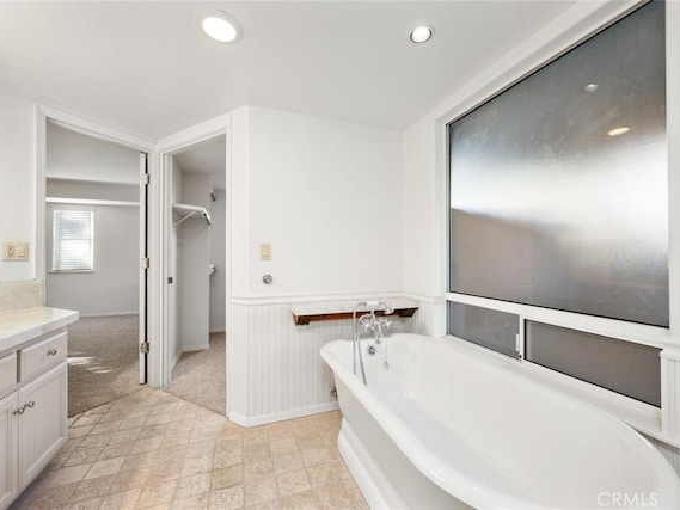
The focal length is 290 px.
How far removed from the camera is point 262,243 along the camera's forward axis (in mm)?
2176

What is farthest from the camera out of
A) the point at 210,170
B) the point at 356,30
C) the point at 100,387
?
the point at 210,170

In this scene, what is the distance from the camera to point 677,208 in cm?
93

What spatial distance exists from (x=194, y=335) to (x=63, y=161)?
9.41 feet

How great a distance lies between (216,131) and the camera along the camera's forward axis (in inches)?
91.0

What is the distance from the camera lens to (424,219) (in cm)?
228

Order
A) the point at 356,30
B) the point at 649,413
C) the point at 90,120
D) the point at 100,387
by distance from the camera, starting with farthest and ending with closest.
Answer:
the point at 100,387 > the point at 90,120 > the point at 356,30 > the point at 649,413

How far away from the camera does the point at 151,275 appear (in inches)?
105

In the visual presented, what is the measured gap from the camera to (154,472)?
1669 millimetres

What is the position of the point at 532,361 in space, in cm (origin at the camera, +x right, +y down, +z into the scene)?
(106, 58, 157)

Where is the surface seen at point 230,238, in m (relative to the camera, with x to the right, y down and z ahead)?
(-0.83, -0.13, 2.25)

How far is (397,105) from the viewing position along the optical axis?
6.94ft

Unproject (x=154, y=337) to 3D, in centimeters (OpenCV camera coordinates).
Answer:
(-166, 74, 268)

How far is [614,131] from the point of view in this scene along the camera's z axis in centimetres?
119

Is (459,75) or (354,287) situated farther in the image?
(354,287)

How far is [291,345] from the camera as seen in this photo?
224cm

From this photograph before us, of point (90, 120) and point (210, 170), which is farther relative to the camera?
point (210, 170)

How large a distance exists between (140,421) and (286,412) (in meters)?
1.06

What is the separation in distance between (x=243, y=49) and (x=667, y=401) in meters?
2.33

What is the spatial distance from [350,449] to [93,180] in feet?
20.0

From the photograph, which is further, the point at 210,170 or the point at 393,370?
the point at 210,170

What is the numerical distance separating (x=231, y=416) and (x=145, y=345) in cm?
113

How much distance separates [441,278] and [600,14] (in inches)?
62.4
